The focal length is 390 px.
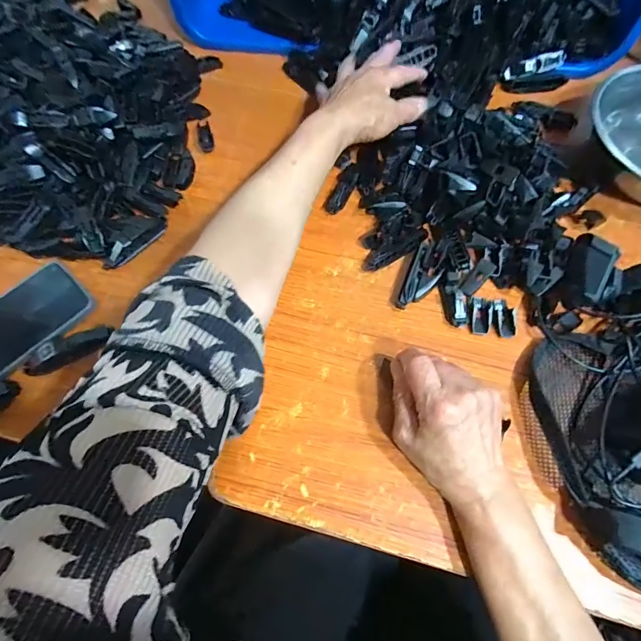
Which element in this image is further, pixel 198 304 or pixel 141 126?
pixel 141 126

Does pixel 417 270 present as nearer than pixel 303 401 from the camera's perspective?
No

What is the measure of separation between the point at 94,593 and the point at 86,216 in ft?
1.29

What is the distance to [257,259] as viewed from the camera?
270mm

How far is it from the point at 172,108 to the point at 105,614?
1.758ft

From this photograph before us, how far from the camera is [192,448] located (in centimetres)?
19.1

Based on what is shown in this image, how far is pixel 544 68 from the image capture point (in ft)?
1.76

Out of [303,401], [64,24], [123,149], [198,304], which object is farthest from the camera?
[64,24]

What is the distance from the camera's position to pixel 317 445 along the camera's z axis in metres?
0.34

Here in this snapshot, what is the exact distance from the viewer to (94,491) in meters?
0.15

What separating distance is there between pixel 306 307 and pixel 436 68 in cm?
34.3

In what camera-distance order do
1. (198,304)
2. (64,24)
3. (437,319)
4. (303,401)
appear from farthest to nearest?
(64,24)
(437,319)
(303,401)
(198,304)

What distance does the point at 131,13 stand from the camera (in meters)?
0.58

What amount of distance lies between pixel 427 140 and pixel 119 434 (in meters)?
0.43

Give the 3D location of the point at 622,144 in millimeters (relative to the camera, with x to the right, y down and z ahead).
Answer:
(378, -220, 500)

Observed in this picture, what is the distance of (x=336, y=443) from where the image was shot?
1.127 ft

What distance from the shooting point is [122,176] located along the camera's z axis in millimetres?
445

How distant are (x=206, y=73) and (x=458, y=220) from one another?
1.335ft

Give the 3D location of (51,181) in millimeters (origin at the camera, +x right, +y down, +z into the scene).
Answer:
(-289, -149, 419)

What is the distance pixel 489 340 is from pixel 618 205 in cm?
24.5

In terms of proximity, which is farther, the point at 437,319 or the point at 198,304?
the point at 437,319

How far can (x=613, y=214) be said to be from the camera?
0.46 metres

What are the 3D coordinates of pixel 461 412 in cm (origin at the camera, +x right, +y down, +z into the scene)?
(10.4, 6.8, 28.8)
